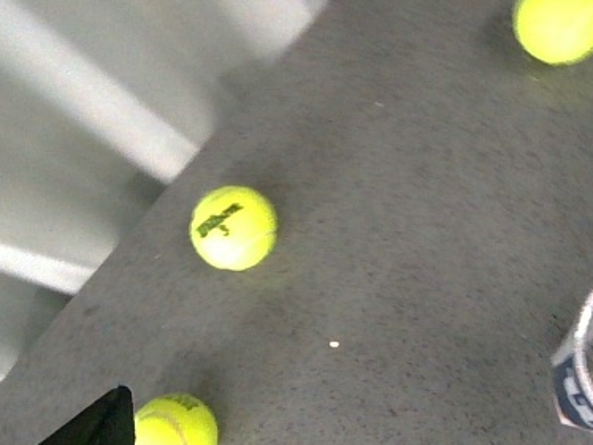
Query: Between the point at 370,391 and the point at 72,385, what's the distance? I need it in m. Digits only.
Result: 0.281
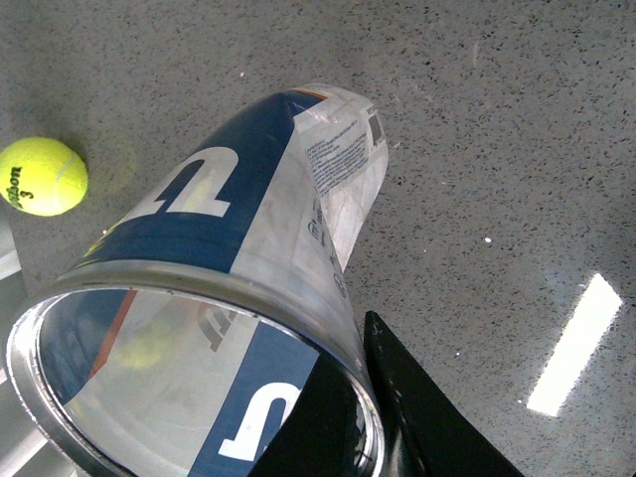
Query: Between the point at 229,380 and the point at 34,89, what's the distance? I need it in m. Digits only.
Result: 0.381
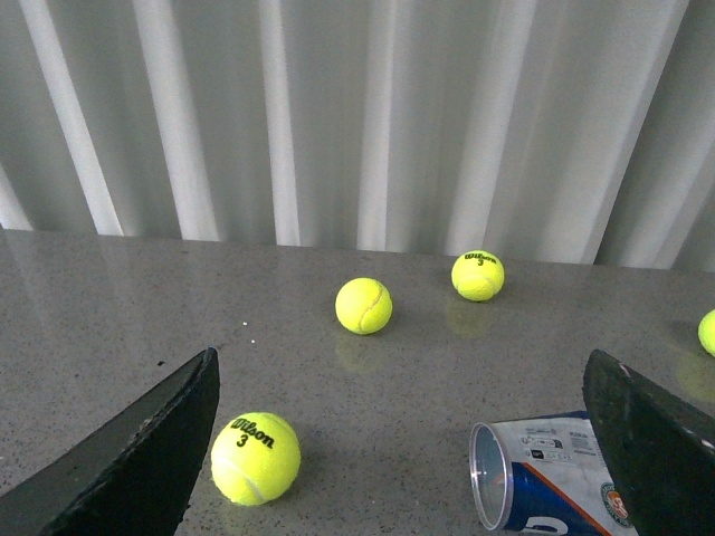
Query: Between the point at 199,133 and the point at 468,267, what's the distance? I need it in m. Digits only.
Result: 0.417
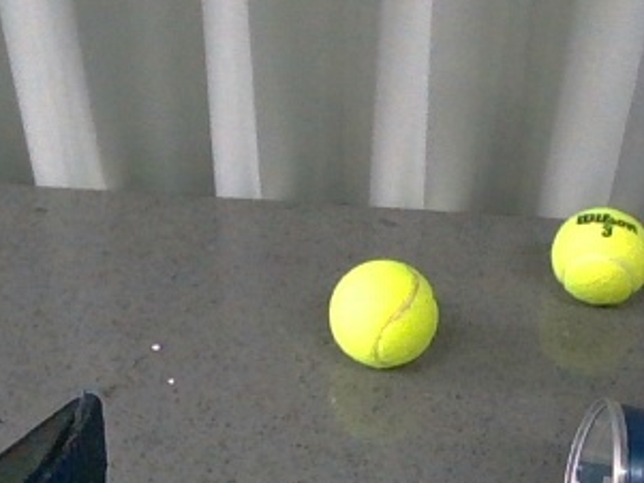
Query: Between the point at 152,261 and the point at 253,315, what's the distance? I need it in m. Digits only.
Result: 0.102
